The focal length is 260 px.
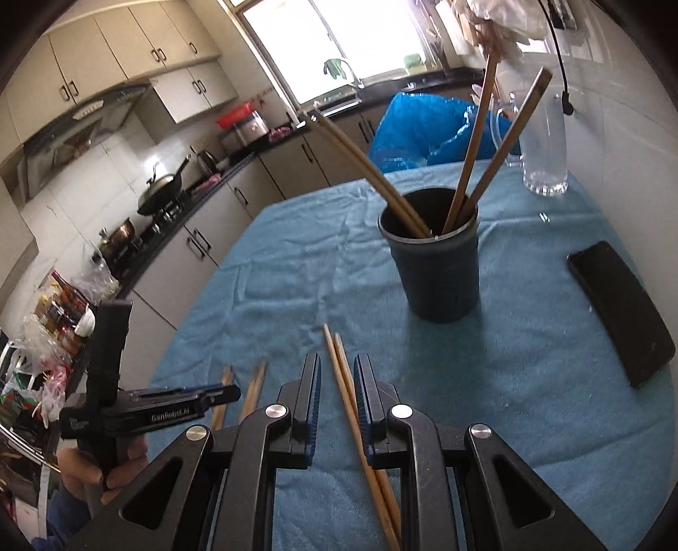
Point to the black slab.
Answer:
(623,314)

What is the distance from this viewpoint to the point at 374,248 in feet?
1.135

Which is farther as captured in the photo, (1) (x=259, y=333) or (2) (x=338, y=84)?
(2) (x=338, y=84)

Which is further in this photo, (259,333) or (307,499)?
(259,333)

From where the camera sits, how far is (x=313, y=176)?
1.534 m

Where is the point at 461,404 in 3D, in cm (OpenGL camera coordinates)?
(9.9, -8.7, -17.3)

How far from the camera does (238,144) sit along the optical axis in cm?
140.0

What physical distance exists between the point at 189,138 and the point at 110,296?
145.6 cm

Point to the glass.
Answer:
(545, 148)

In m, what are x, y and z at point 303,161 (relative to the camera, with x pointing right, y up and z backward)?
(-0.189, 0.819, -1.460)

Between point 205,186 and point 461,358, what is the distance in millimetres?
1521

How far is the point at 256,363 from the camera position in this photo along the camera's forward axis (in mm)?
295

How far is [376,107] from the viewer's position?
1089 mm

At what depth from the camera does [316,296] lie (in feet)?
1.080

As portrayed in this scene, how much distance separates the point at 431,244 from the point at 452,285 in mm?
49

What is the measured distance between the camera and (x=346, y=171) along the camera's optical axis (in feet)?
4.764

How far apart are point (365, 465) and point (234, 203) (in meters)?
1.441

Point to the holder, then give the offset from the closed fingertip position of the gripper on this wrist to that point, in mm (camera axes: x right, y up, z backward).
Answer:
(432,263), offset (70, 58, -48)

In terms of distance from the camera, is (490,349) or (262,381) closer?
(490,349)

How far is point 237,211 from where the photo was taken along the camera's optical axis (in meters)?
1.348
